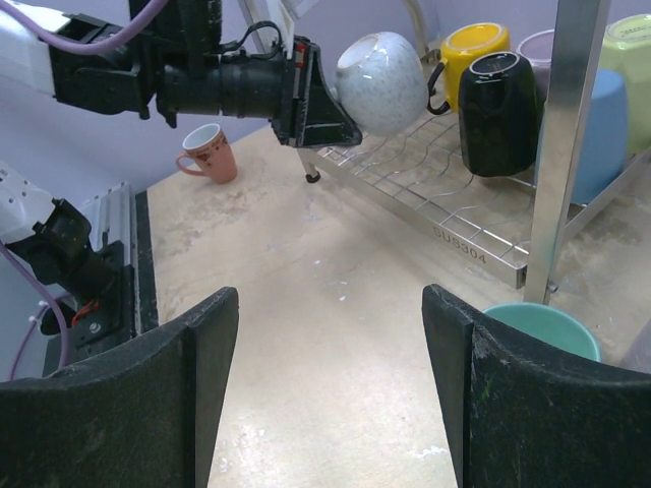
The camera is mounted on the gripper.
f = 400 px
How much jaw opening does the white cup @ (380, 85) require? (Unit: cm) 8.9 cm
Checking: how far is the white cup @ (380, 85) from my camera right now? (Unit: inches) 15.8 in
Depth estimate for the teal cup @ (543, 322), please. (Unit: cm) 32.3 cm
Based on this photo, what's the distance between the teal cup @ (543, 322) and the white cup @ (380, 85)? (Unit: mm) 268 mm
